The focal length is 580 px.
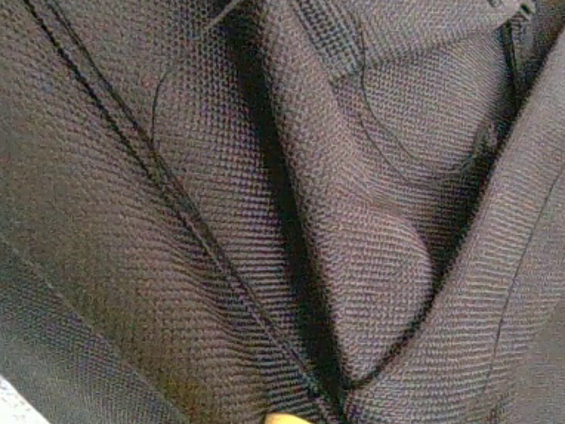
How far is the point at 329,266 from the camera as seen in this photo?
11.4cm

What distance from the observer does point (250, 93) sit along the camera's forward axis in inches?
4.56

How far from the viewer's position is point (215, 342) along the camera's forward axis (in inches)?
3.76

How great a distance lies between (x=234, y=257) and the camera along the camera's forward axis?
107mm

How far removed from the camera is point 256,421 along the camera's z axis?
0.310 feet

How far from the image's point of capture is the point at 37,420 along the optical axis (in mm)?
203

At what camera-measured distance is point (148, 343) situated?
90 millimetres

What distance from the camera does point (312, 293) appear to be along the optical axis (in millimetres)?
116

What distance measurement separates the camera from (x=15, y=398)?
0.198 metres

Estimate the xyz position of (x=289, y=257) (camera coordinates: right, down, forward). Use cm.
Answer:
(0.1, 0.9, 11.5)
